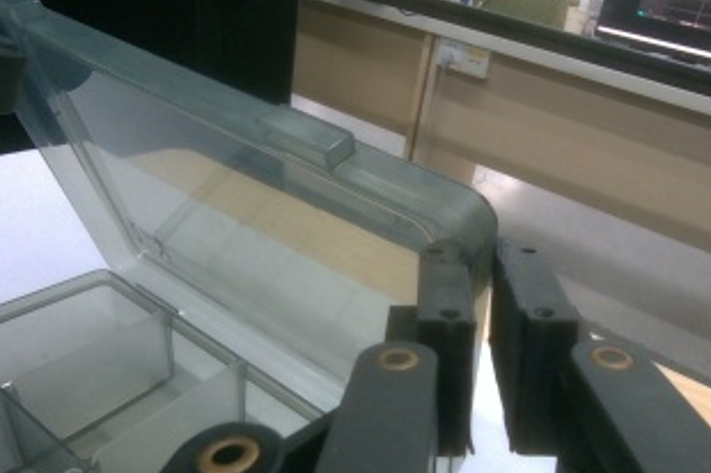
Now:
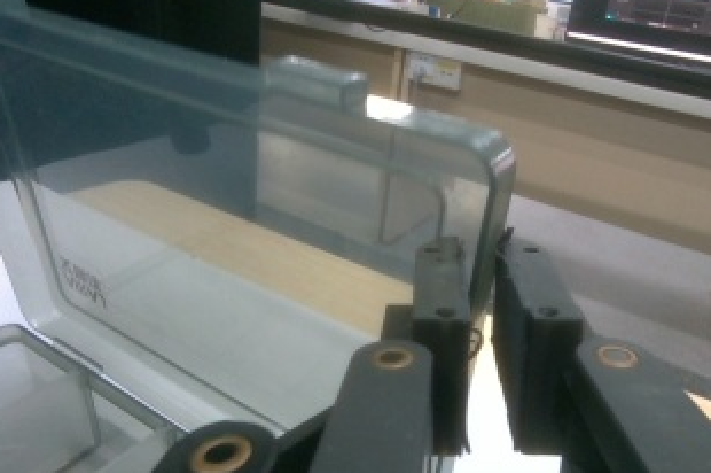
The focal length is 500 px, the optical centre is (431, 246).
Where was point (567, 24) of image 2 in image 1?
[598, 18]
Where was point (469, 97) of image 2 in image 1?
[495, 86]
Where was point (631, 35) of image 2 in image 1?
[662, 33]
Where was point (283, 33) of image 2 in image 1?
[317, 12]
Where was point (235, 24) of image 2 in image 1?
[271, 0]
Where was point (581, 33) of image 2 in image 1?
[611, 28]
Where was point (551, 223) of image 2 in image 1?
[567, 217]
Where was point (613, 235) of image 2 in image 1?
[628, 232]
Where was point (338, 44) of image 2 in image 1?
[369, 26]
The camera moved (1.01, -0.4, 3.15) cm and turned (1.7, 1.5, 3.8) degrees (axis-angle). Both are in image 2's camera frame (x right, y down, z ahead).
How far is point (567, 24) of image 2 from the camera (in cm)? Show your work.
Match in image 1: (598, 18)
Lens distortion: small
With the camera's turn undone = (598, 18) rotated by (-1.7, -1.5, -3.8) degrees = (567, 28)
Shift in y = 28 − 24 = 4 px, too small to triangulate
Estimated depth ≈ 167.4 cm
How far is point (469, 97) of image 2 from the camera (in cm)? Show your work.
Match in image 1: (495, 86)
Lens distortion: small
With the camera's turn undone = (495, 86) rotated by (-1.7, -1.5, -3.8) degrees = (471, 99)
Shift in x = 471 − 469 = 2 px, too small to triangulate
Estimated depth ≈ 149.7 cm
